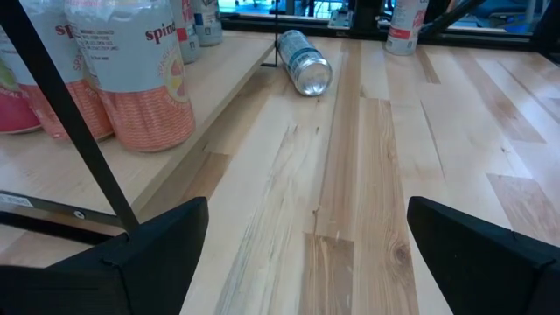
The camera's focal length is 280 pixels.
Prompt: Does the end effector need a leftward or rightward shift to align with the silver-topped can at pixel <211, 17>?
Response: left

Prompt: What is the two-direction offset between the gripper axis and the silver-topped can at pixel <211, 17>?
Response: 12.3 cm left, 11.8 cm up

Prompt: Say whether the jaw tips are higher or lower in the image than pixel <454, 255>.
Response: higher

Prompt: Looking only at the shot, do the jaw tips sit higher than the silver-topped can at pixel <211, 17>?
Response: no

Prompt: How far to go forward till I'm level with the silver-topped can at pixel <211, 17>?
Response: about 39.5 cm

